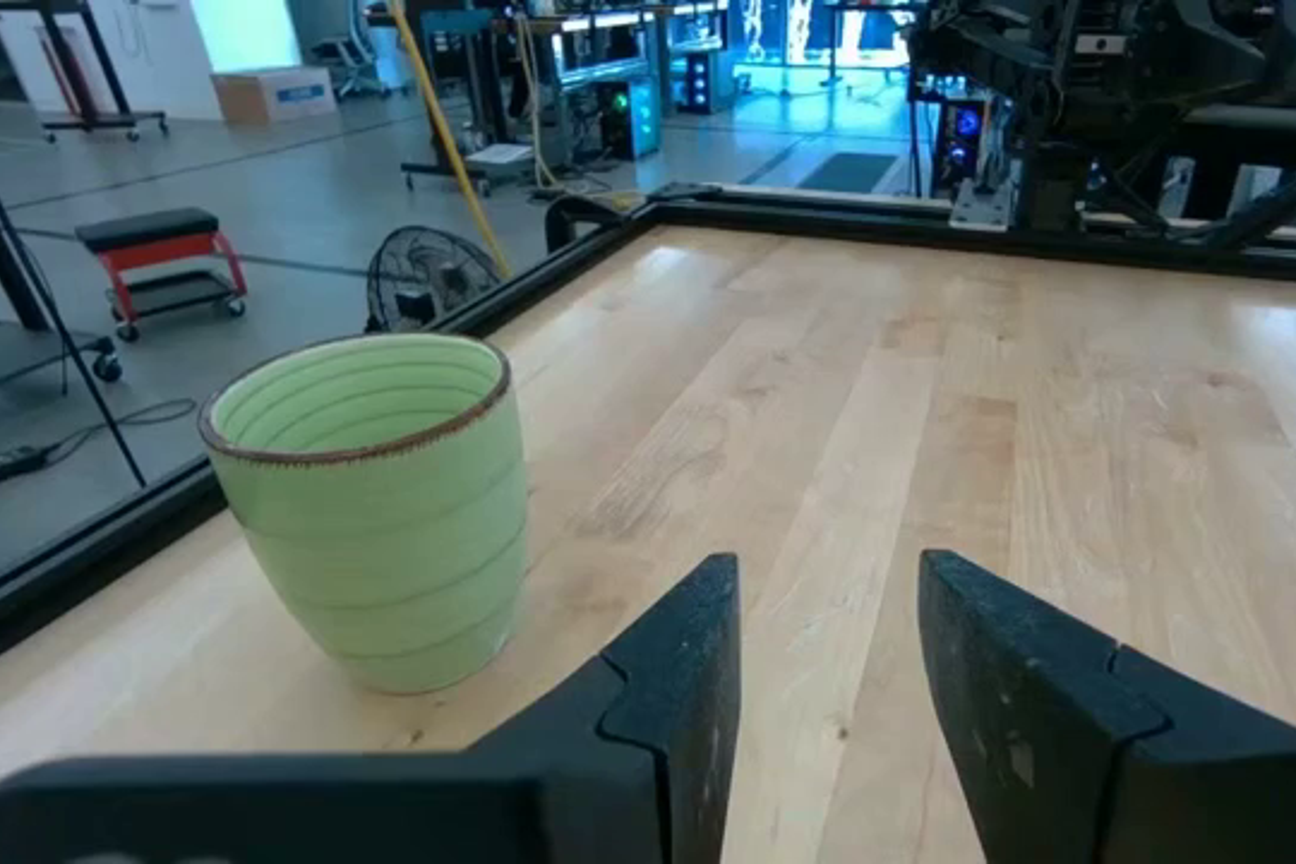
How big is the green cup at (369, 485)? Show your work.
Real span ≈ 12.2 cm
Edge pixels: (345, 339), (403, 691)
Apparent span = √((403 - 345)² + (691 - 339)²) = 357 px
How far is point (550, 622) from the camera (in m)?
0.296
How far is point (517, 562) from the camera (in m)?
0.267
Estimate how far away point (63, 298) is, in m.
2.962
